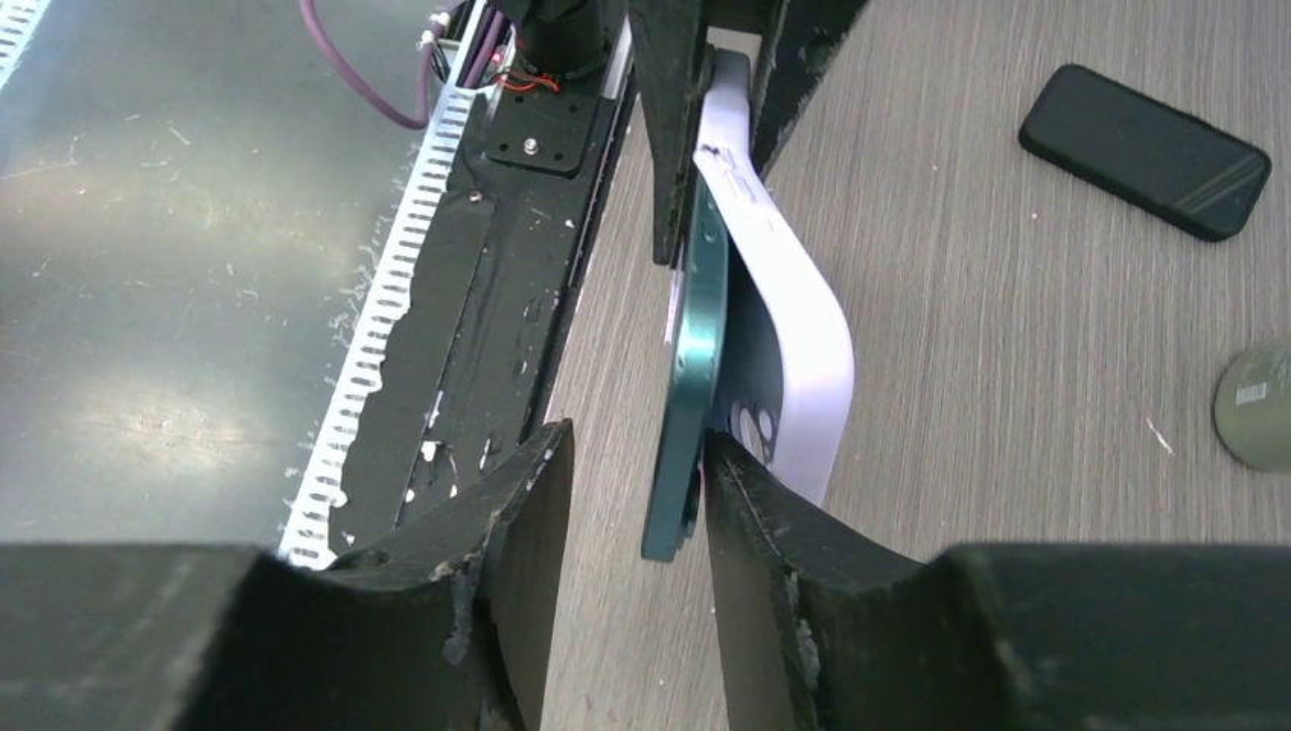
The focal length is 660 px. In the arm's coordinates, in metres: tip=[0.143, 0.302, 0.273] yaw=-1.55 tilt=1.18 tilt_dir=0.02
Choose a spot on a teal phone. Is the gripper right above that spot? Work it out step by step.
Teal phone: at (705, 247)
Going straight down, the gripper lands at: (648, 522)
Gap right in the image ~ 0.014 m
Gap up in the image ~ 0.031 m
Image right, in the arm's axes = (cos(yaw), sin(yaw)) = (cos(-1.55), sin(-1.55)) = (0.021, -1.000)
Image up, in the arm's axes = (-sin(yaw), cos(yaw)) = (1.000, 0.021)
Move = gap right * image right + gap up * image up = 0.014 * (0.021, -1.000) + 0.031 * (1.000, 0.021) = (0.031, -0.013) m
Target = tip + move = (0.143, 0.302) + (0.031, -0.013) = (0.174, 0.289) m
Distance to move = sqrt(0.031**2 + (-0.013)**2) = 0.034 m
Lined up (within 0.02 m)? 0.034 >= 0.02, so no
